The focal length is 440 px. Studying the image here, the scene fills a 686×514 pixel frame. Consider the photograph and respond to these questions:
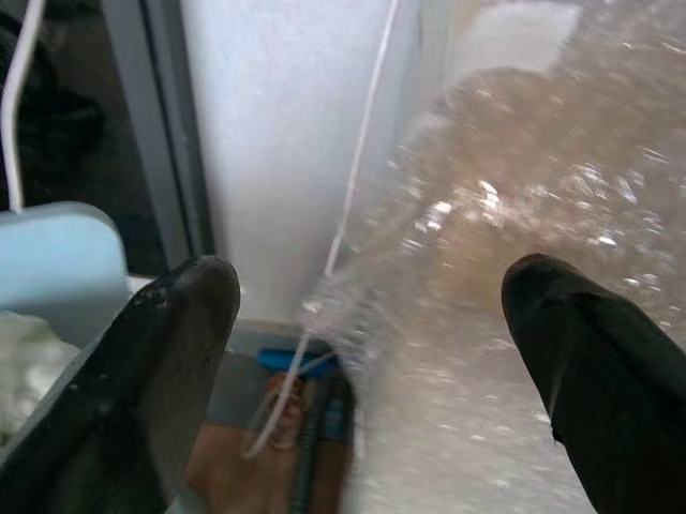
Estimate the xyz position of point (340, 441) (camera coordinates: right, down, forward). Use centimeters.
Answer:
(-1.8, 37.8, 87.4)

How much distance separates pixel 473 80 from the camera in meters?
0.142

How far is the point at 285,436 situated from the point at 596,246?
2.802 feet

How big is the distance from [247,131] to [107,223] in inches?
14.92

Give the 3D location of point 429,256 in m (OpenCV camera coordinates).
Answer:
(0.026, 0.000, 0.141)

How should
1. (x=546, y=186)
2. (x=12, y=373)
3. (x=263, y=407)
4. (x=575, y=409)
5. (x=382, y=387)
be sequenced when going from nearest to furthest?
1. (x=575, y=409)
2. (x=546, y=186)
3. (x=382, y=387)
4. (x=12, y=373)
5. (x=263, y=407)

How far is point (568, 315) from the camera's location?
76 mm

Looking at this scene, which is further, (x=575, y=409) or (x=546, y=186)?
(x=546, y=186)

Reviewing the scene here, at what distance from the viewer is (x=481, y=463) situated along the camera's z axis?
182mm

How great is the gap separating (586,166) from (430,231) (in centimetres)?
4.8

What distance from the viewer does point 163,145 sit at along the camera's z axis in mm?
673

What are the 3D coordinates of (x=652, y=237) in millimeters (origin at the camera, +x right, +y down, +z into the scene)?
(80, -5, 114)

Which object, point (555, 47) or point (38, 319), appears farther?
point (38, 319)

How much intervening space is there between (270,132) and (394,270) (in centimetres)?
61.1

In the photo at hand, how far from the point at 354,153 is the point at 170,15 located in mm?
324

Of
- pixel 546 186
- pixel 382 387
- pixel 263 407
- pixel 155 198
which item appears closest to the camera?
pixel 546 186

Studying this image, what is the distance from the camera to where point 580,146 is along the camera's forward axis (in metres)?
0.123

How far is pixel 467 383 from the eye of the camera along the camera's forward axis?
0.536 ft

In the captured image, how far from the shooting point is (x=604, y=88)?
124 mm

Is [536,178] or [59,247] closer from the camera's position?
[536,178]

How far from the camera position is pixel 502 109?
134mm

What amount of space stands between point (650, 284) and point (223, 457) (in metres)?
0.899

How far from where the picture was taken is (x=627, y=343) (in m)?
0.065
